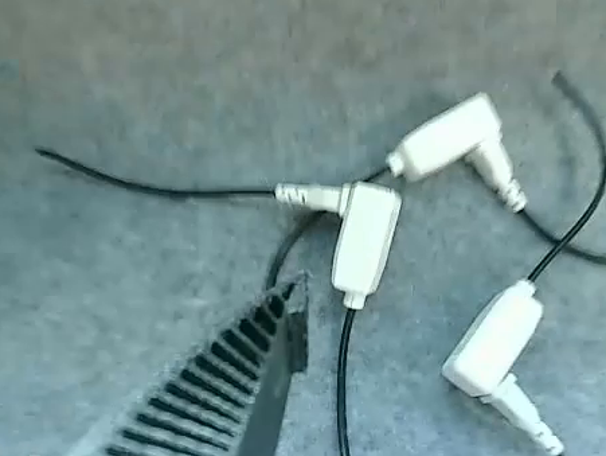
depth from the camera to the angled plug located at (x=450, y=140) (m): 0.295
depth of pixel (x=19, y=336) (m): 0.306
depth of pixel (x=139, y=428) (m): 0.089
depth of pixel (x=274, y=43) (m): 0.344
